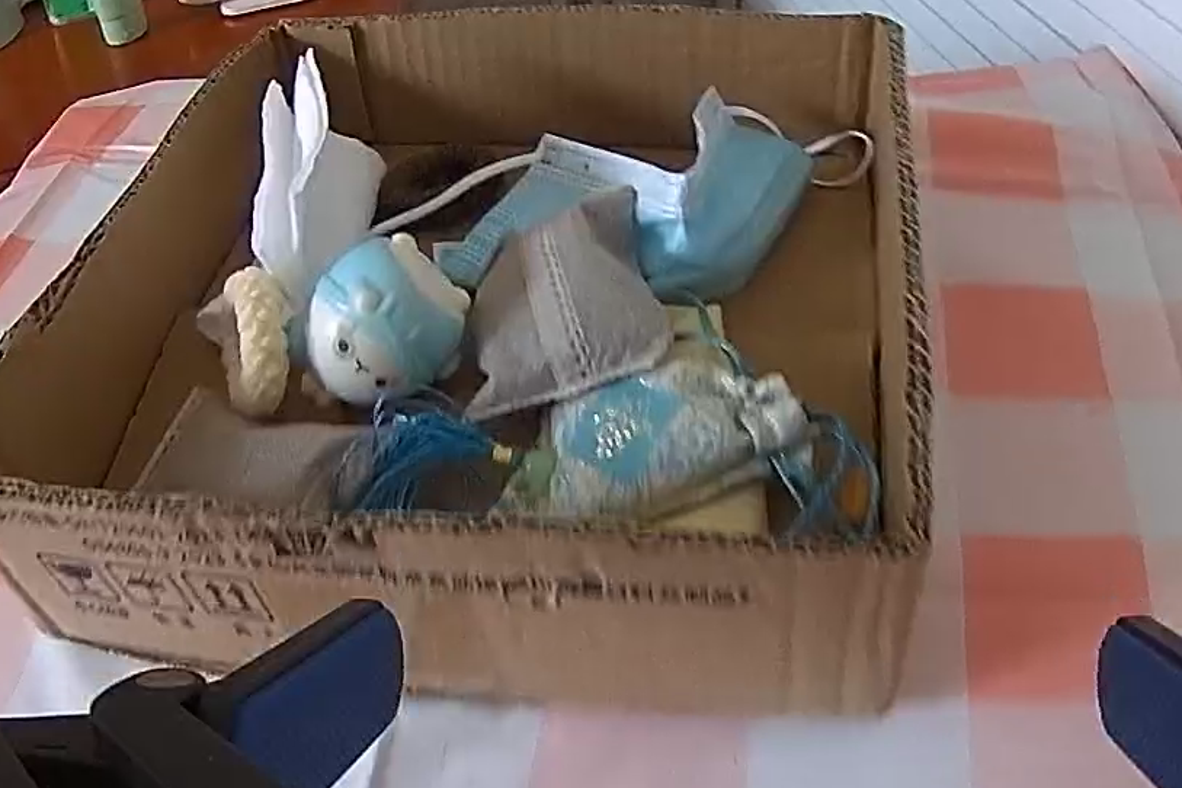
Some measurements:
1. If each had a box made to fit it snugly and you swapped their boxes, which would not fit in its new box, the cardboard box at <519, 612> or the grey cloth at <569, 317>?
The cardboard box.
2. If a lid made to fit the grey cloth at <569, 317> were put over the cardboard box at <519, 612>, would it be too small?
Yes.
